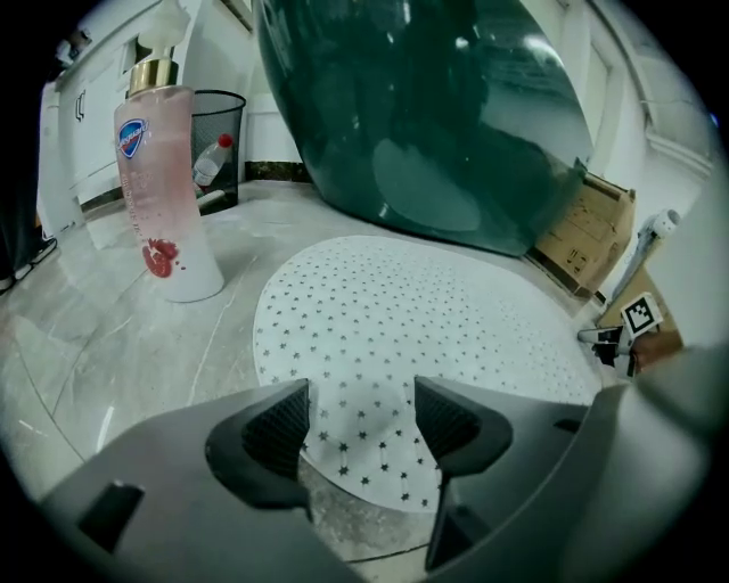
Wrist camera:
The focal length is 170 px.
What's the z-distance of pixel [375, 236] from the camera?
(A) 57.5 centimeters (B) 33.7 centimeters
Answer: B
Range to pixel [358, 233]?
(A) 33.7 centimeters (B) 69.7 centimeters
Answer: A
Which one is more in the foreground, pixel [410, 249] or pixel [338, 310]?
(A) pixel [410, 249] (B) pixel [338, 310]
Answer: B
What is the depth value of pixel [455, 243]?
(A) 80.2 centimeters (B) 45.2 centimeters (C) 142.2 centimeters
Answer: B
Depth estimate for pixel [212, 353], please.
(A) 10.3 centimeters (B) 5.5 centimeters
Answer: A
